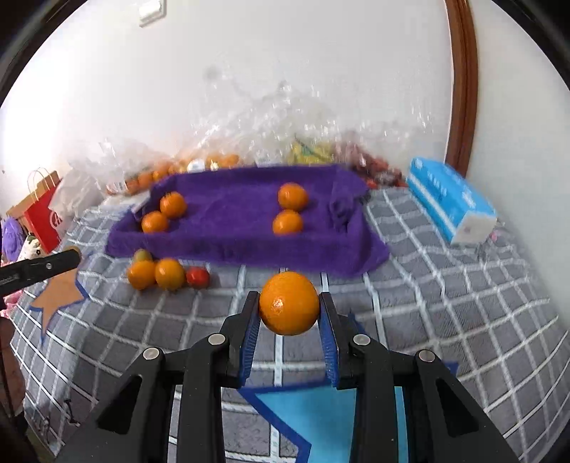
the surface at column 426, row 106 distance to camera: 39.6 centimetres
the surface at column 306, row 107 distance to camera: 35.6 centimetres
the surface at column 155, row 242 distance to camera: 23.5 centimetres
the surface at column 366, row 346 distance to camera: 7.3 centimetres
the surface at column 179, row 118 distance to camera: 44.8 centimetres
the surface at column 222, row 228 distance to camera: 28.9 centimetres
